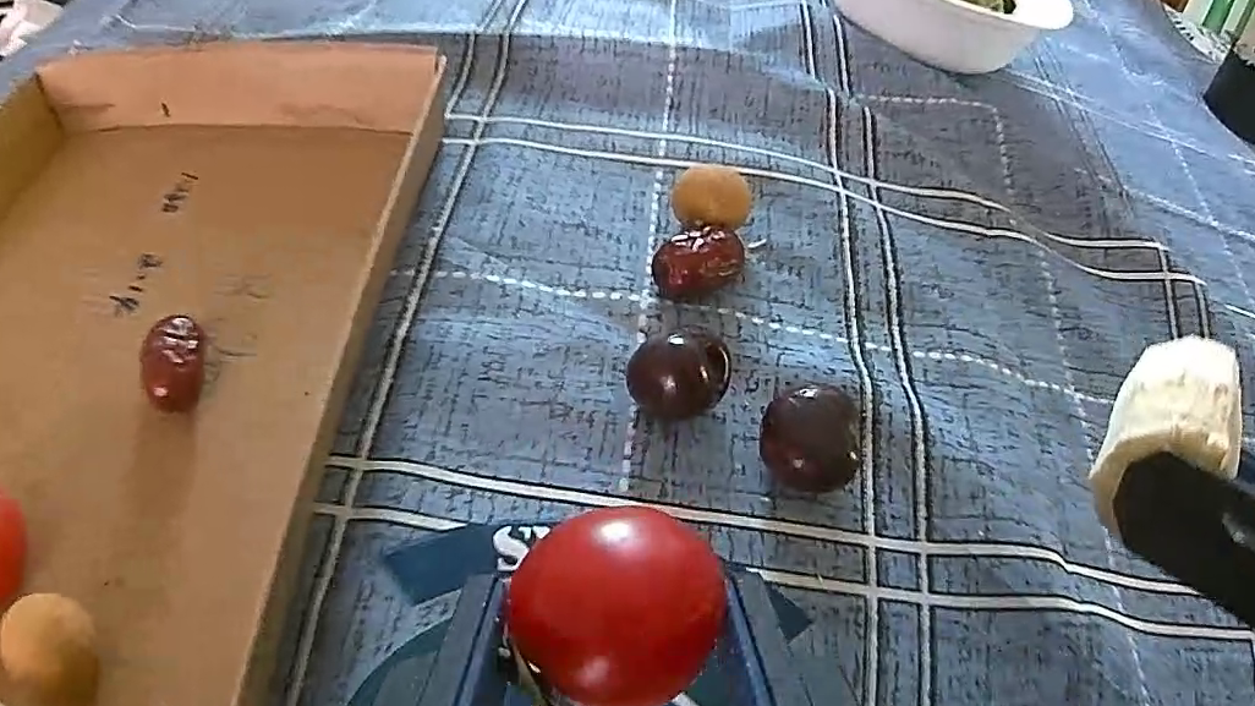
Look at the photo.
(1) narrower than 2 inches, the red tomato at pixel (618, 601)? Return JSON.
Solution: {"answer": true}
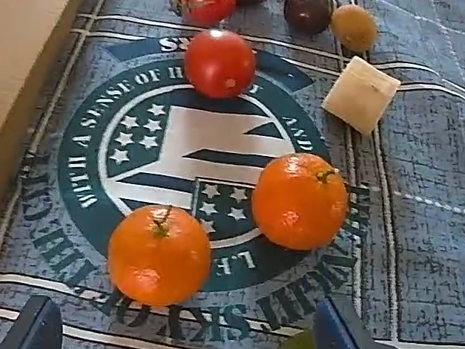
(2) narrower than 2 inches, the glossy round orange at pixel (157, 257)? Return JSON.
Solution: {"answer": true}
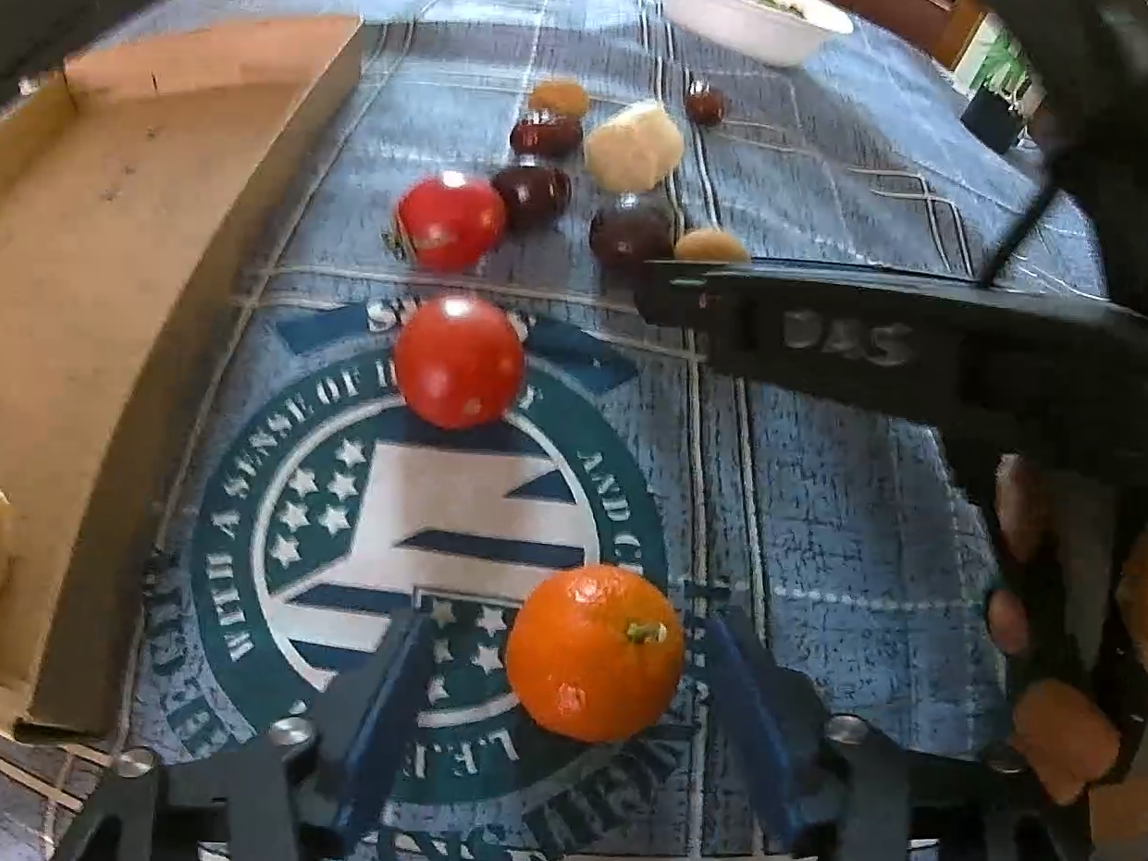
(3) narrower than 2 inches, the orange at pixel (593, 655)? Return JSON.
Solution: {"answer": true}
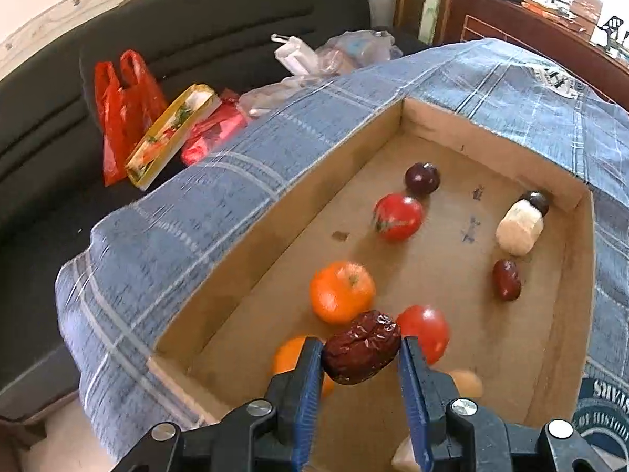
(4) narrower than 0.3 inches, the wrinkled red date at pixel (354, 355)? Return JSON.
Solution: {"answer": false}
